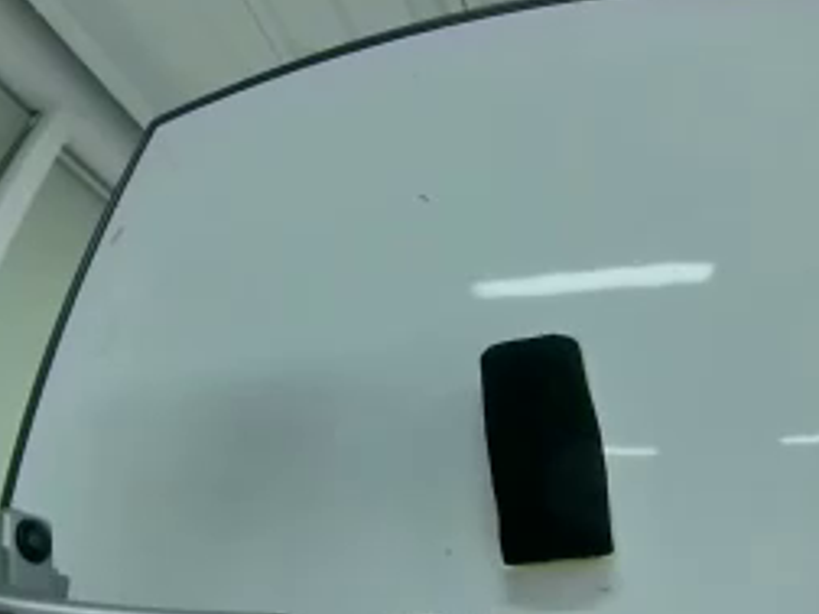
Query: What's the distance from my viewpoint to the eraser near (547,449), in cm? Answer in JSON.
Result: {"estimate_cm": 24}
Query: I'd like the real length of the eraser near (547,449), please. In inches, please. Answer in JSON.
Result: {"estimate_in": 5}
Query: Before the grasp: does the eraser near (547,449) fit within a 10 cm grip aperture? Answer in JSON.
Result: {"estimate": true}
